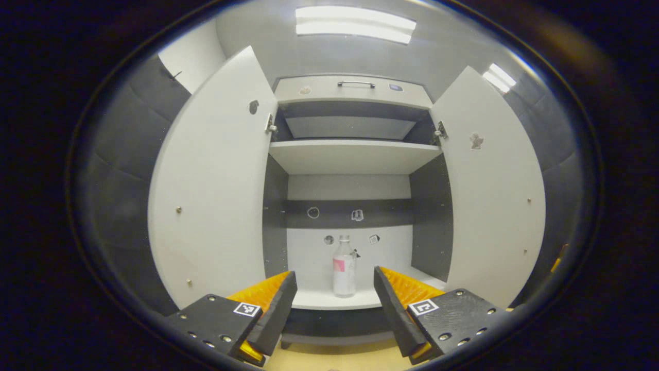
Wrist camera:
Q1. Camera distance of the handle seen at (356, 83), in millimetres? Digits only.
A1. 448

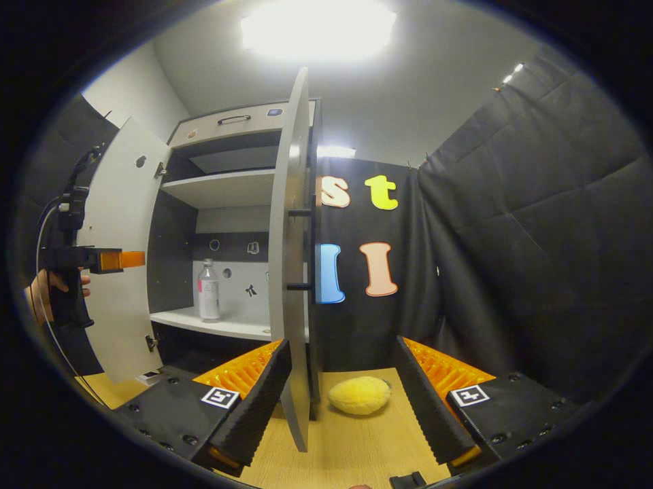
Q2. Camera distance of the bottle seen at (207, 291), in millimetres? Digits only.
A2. 554

